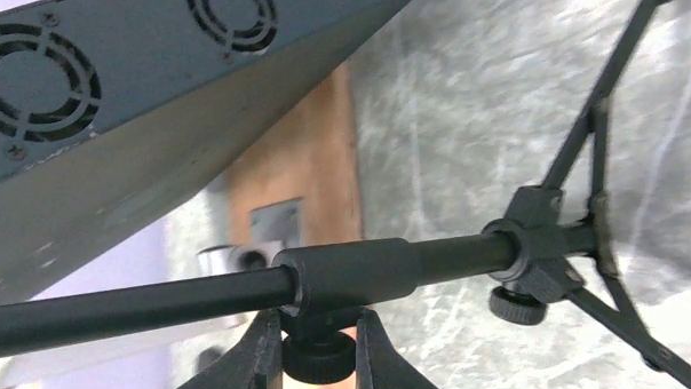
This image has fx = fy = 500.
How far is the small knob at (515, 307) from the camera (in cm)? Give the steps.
Real size ≈ 2.2 cm
Endpoints: (490, 298), (544, 317)
Size in the image = sqrt((544 - 490)^2 + (317 - 298)^2) = 57 px
Distance = focal length * real size / size in the image = 500 * 2.2 / 57 = 19.3 cm
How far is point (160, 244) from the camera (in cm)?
82.7
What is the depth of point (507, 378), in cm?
26.9
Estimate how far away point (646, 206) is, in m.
0.20
